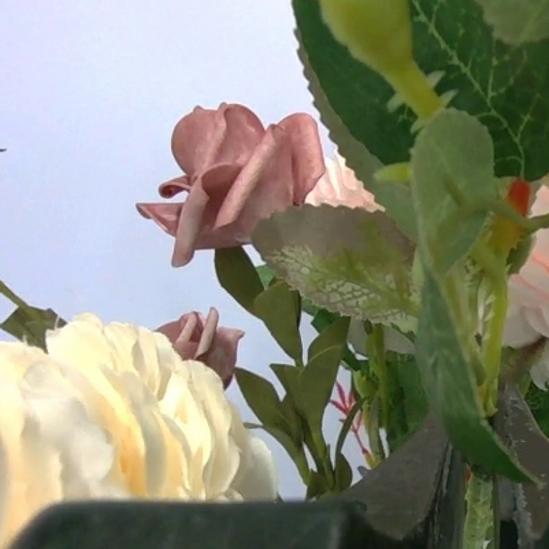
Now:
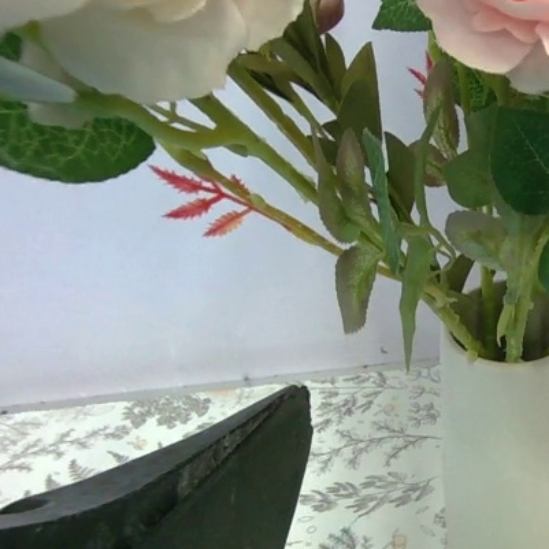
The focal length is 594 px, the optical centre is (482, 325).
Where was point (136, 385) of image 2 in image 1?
out of view
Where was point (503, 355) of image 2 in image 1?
out of view
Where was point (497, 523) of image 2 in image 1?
out of view
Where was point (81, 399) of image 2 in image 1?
out of view
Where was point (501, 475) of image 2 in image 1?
out of view
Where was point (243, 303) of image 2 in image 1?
out of view
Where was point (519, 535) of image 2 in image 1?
out of view
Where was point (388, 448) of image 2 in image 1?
out of view
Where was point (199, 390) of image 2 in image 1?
out of view
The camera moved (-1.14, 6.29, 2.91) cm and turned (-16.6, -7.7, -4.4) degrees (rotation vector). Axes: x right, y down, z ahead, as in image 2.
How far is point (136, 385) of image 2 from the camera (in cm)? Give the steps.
In image 1: out of view, so can't triangulate
Estimated depth ≈ 57.1 cm
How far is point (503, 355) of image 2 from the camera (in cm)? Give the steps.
In image 1: out of view, so can't triangulate
Estimated depth ≈ 27.3 cm
